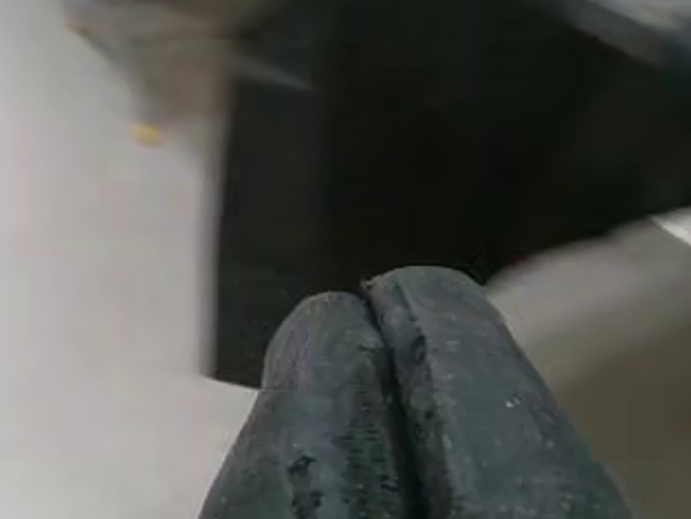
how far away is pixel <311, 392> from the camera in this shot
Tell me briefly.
It's 7.5cm away.

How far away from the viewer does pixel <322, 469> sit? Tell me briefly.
About 6.7cm from the camera.

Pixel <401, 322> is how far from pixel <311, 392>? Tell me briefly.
Best guess: 1.2cm.

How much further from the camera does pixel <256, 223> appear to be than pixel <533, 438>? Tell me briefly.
My estimate is 70.5cm.

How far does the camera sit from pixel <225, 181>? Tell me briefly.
Depth: 75.7cm.

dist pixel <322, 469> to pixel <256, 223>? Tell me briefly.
My estimate is 71.3cm.

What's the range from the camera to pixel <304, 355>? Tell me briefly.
Roughly 8.1cm.

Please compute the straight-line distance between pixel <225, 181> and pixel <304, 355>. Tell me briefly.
Roughly 68.7cm.

